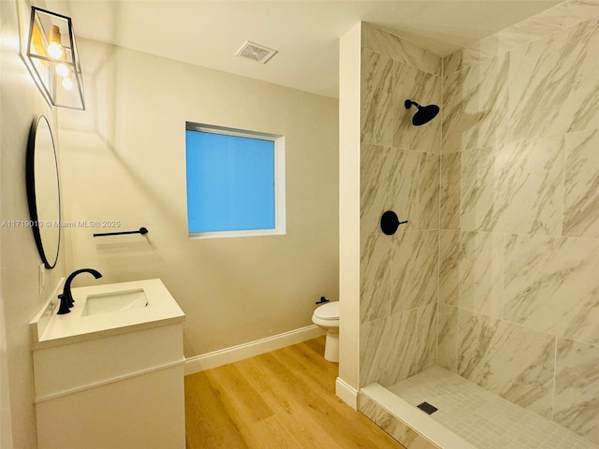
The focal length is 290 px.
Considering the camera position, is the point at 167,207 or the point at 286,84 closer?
the point at 167,207

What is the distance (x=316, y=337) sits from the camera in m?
3.02

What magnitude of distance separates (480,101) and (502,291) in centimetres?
132

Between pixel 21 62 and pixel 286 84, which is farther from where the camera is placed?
pixel 286 84

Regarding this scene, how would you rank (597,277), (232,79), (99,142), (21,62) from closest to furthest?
(21,62)
(597,277)
(99,142)
(232,79)

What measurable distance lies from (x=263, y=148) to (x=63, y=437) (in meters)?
2.34

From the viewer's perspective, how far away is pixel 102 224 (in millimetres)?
2020

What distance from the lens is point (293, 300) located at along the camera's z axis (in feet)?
9.38

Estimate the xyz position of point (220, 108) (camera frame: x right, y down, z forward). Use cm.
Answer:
(-66, -96, 242)

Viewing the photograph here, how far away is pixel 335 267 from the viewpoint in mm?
3115

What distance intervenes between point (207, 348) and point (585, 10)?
3.30m

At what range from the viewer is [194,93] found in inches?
90.7

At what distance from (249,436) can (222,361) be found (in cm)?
86

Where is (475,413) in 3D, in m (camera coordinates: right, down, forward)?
(1.10, 1.18, 1.82)

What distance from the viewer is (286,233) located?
2.79 meters

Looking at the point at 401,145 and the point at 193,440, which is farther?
the point at 401,145

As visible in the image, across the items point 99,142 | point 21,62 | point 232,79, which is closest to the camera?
point 21,62

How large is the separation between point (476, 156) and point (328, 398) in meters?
2.01

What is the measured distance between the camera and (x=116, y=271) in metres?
2.07

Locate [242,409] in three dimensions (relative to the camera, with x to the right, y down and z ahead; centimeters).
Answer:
(-38, 124, 195)

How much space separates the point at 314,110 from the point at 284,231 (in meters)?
1.23

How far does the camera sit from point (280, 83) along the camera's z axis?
266cm

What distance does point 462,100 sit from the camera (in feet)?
7.04
